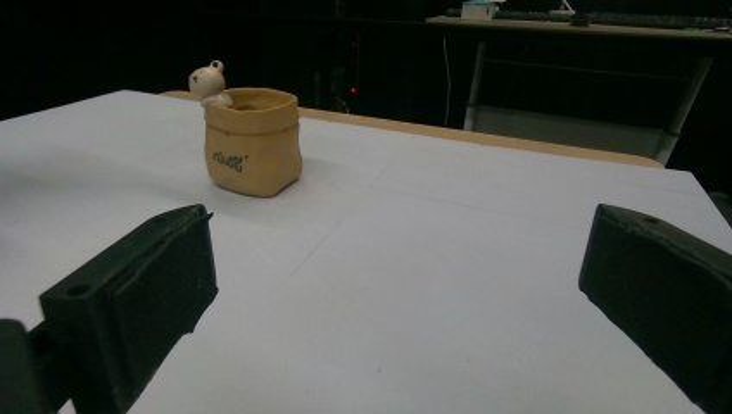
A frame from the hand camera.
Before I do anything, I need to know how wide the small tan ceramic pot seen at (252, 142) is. 7.8 centimeters
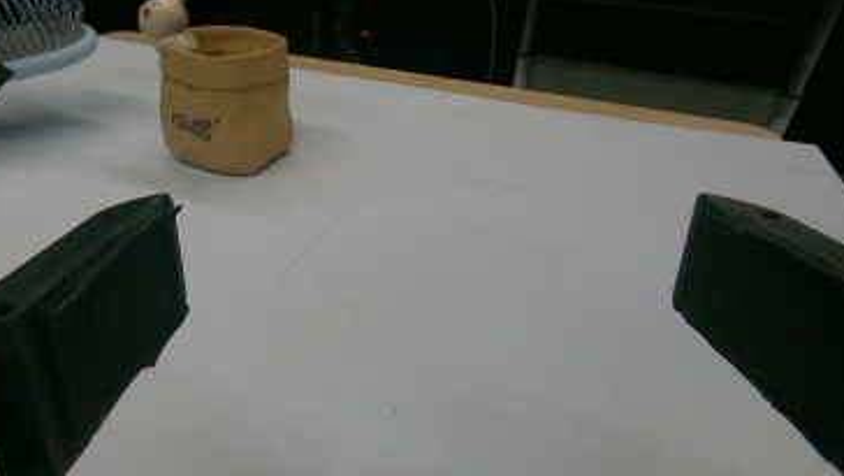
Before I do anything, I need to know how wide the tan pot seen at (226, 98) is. 7.8 centimeters
